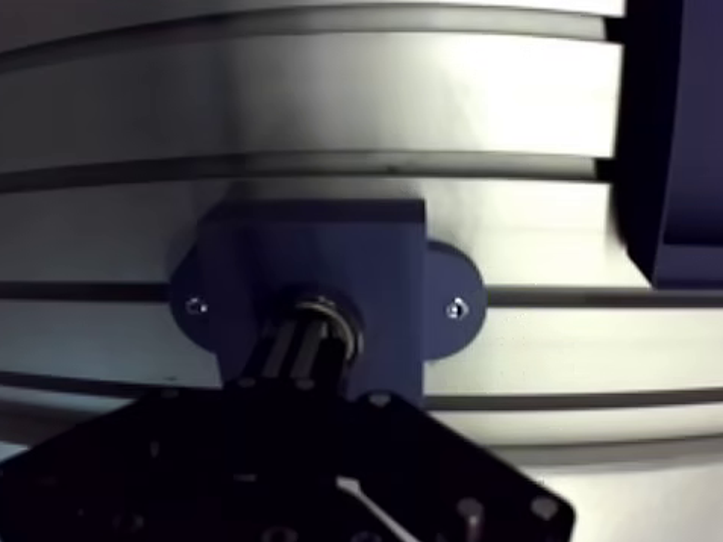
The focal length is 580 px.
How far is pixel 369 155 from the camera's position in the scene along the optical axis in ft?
0.657

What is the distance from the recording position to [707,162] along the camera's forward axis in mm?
176

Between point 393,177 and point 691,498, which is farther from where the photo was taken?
point 691,498

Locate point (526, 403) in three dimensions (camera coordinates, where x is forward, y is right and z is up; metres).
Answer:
(0.236, 0.070, -0.056)

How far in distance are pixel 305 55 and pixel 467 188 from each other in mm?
72

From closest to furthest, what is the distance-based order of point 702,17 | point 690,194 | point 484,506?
point 484,506 < point 702,17 < point 690,194

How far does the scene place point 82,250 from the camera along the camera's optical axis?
219mm

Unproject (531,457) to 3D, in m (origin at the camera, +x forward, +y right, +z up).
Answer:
(0.237, 0.073, -0.082)

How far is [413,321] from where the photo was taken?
191 mm

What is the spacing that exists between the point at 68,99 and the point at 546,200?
0.181 m

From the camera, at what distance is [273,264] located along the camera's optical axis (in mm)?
187

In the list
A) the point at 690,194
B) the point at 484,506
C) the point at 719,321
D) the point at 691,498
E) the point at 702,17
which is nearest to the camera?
the point at 484,506

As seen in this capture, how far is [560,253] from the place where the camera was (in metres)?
0.202

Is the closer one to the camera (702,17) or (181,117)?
(702,17)

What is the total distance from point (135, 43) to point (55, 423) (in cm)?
19.0

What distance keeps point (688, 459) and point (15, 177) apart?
32.5 cm

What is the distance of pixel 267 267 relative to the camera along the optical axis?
0.615 ft

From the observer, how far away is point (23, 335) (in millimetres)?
241

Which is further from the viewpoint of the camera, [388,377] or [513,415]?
[513,415]

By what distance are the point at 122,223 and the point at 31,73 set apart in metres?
0.072

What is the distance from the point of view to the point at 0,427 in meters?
0.260

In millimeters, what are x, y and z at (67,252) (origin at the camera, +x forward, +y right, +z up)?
(220, -123, 9)

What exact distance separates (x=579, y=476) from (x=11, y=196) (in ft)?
0.899
